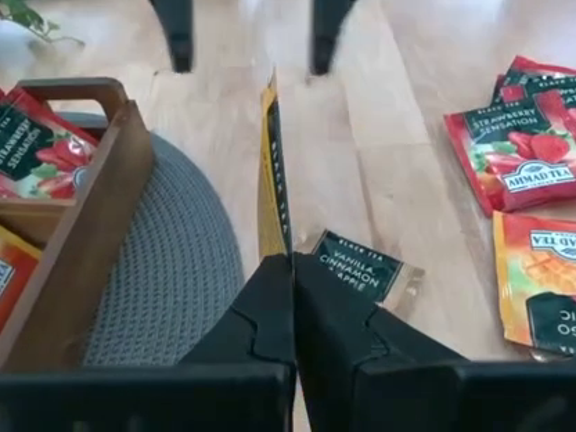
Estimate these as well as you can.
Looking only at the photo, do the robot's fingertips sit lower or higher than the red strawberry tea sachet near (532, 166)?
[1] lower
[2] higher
1
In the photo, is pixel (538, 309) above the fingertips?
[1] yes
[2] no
2
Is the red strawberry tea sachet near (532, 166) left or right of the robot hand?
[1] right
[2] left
1
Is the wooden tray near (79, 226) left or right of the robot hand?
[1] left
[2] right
1
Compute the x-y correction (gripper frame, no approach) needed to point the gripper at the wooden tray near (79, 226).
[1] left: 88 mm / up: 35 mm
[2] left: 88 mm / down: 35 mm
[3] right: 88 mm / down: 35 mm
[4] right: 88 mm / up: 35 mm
2
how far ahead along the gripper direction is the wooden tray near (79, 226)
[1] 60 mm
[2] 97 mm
2
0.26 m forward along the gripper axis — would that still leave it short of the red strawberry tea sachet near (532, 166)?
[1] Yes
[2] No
2
